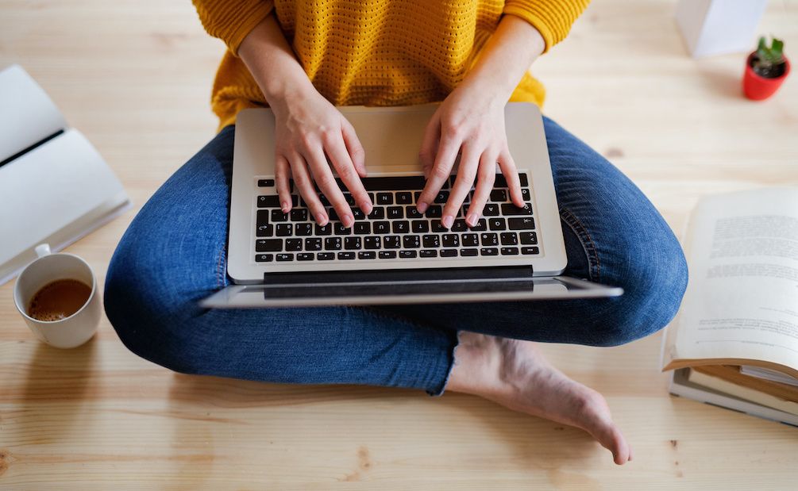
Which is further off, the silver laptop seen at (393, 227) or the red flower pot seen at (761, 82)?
the red flower pot

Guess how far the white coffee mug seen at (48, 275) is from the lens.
42.3 inches

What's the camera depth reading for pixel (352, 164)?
37.7 inches

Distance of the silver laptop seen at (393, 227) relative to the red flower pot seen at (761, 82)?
24.7 inches

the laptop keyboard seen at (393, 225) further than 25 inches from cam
yes

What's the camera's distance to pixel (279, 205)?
37.7 inches

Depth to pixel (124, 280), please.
36.9 inches

